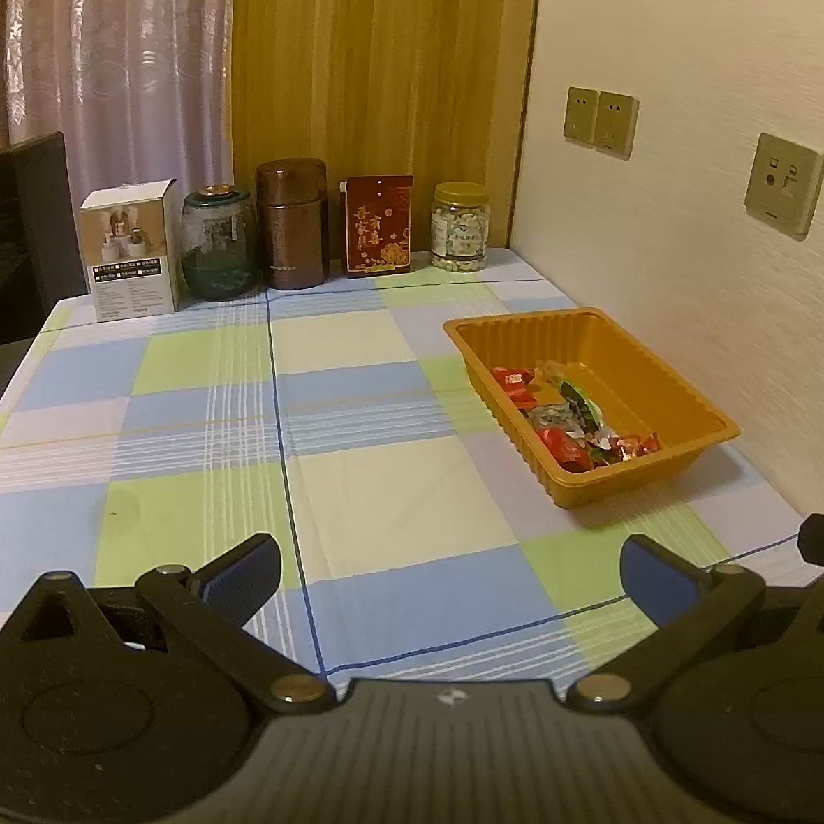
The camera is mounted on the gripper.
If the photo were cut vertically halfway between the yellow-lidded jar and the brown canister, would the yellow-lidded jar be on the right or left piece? Right.
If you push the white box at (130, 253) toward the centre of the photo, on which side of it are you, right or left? Left.
